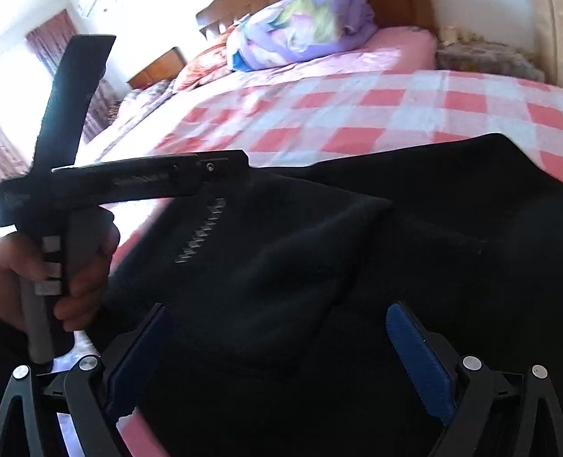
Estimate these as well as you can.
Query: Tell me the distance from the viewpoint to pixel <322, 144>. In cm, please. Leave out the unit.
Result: 30.1
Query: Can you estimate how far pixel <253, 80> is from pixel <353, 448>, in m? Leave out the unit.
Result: 1.284
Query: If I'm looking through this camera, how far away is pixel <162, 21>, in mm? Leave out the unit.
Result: 2027
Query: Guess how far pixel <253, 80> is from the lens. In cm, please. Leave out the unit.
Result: 110.7
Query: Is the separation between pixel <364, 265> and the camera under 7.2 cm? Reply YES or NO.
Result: NO
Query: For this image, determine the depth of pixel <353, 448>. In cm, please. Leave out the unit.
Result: 9.9
